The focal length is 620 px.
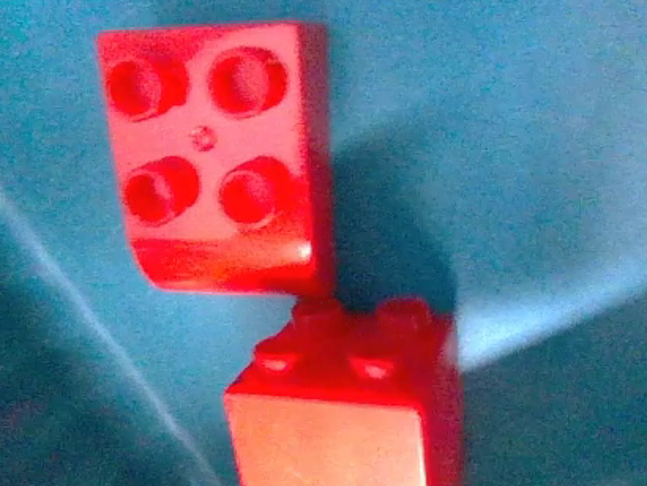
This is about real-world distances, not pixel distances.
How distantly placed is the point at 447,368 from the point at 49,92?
0.296ft

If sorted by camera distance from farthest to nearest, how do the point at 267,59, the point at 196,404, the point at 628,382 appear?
the point at 196,404 > the point at 628,382 > the point at 267,59

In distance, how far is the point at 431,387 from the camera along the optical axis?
0.305 feet

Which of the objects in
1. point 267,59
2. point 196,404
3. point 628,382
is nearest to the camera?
point 267,59

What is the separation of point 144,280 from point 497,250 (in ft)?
0.231

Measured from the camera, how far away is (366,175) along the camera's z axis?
111 millimetres

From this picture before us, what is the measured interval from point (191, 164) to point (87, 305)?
53mm

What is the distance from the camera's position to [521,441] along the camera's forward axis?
0.120 meters

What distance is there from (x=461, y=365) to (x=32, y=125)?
0.314 feet

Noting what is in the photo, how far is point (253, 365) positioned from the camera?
10.2cm

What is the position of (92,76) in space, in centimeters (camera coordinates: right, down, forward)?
(-4.3, -3.1, 11.7)

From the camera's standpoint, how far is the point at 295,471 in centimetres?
9.6

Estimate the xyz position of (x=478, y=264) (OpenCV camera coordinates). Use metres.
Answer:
(0.028, 0.004, 0.112)

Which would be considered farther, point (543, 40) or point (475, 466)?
point (475, 466)

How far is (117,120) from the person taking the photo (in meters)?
0.097

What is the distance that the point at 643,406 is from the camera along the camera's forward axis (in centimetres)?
11.3

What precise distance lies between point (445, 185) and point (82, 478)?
91 mm

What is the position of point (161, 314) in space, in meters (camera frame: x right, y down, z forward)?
(-0.034, 0.015, 0.129)

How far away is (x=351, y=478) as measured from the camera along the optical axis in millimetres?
94

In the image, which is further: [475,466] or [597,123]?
[475,466]

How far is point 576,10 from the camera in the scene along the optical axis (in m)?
0.097

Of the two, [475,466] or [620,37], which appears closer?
[620,37]
